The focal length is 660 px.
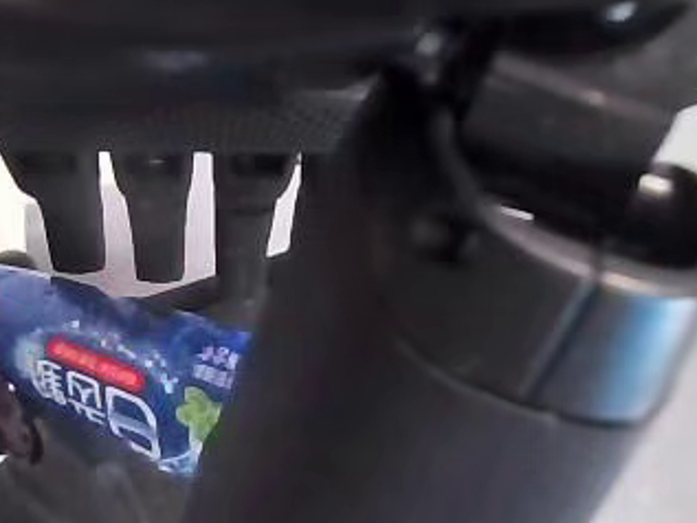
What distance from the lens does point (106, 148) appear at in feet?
0.250

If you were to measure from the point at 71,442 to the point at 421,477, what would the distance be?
125mm

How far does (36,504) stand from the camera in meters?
0.153

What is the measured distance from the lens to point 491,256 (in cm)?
5.7

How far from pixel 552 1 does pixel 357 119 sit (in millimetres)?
20

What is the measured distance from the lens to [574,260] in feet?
0.189

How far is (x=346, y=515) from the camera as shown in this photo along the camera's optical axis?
0.065 metres

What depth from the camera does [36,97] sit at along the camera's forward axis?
0.062m

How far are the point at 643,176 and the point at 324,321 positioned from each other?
0.100 ft

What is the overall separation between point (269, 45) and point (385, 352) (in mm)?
28

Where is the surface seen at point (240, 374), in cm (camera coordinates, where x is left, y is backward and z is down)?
(1.3, -7.7, 1.4)

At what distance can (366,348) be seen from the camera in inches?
2.45

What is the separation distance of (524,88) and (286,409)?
3.7 centimetres

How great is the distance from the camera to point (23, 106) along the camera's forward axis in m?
0.064

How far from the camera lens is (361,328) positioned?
0.062 m

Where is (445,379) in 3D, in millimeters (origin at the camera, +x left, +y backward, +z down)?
(-8, -60, 11)

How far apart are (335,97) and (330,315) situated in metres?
0.022

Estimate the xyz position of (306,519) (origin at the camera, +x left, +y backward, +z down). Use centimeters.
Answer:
(0.4, -6.7, 2.7)
